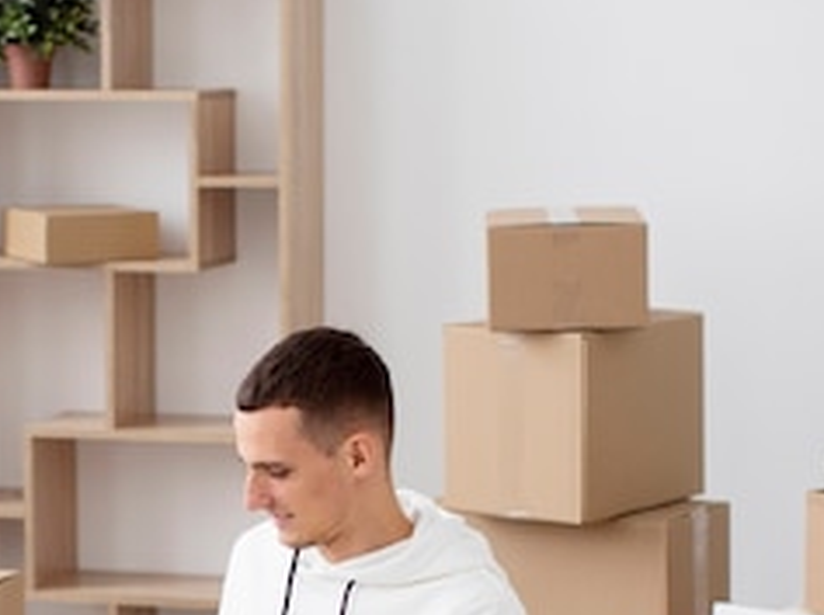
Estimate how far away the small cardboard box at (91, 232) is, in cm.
486.7
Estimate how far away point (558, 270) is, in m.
4.340
